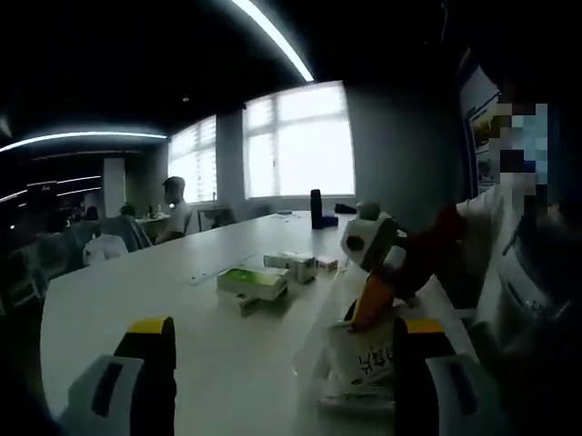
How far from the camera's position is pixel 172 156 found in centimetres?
389.0

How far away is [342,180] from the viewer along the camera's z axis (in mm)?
2487

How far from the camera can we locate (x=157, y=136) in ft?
11.14

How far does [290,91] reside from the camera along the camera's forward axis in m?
2.48

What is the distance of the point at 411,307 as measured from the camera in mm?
286

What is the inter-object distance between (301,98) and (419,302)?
3072mm

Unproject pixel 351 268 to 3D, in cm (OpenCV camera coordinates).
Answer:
(16.2, 9.7, 47.7)

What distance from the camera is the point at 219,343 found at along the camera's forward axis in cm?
23.8

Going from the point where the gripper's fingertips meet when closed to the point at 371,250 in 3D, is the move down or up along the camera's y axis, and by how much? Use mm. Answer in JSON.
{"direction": "up", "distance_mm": 26}

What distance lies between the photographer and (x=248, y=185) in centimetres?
313.6

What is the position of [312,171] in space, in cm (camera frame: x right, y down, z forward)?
(33.3, -85.1, 264.8)

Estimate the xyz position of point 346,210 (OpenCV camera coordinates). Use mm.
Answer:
(568, -206, 1860)

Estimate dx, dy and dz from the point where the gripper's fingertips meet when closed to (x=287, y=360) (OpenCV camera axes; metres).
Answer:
(0.001, 0.117, 0.086)

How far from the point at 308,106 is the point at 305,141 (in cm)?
57.5

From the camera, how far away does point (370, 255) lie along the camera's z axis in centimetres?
23.0

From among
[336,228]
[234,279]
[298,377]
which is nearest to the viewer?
[298,377]

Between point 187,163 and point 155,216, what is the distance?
1432mm

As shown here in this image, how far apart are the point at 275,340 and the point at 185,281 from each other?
0.33 meters

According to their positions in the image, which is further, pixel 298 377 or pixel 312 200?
pixel 312 200

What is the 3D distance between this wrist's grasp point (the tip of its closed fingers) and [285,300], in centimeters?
25.8

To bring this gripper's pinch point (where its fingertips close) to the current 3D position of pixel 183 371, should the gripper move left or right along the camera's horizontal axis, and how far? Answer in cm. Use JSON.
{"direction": "left", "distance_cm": 13.5}

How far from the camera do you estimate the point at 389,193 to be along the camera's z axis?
2206mm

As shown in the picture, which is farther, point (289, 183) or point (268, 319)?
point (289, 183)

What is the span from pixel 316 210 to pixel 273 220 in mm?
529

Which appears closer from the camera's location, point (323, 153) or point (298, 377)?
point (298, 377)

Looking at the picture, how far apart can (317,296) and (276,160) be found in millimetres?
2766

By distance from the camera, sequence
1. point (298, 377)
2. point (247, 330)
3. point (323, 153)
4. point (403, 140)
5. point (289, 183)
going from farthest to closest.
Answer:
point (289, 183), point (323, 153), point (403, 140), point (247, 330), point (298, 377)
